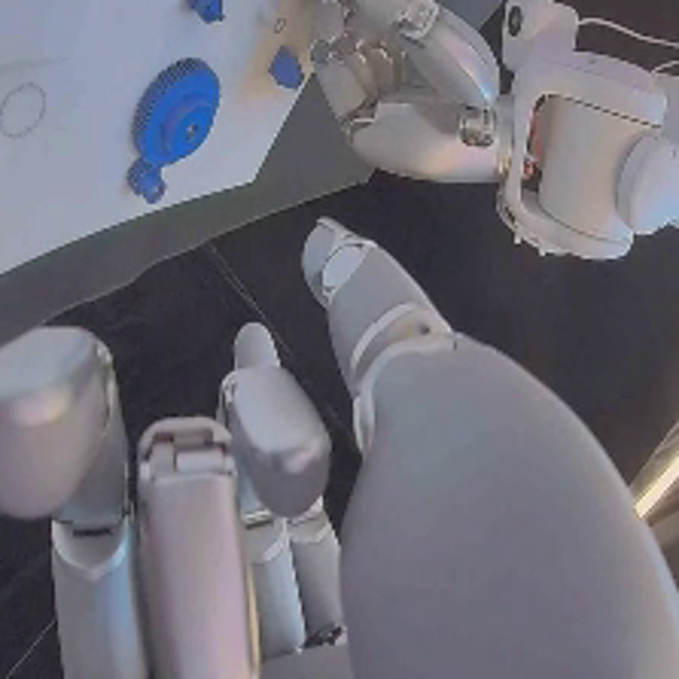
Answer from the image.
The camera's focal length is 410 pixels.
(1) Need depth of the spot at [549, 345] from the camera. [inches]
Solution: around 40.0 inches
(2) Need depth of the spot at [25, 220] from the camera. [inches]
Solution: around 7.8 inches
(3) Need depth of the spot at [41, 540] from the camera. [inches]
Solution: around 21.8 inches
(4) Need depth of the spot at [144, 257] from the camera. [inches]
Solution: around 13.8 inches
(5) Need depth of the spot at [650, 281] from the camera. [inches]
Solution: around 37.4 inches
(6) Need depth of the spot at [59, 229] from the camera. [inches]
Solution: around 9.0 inches
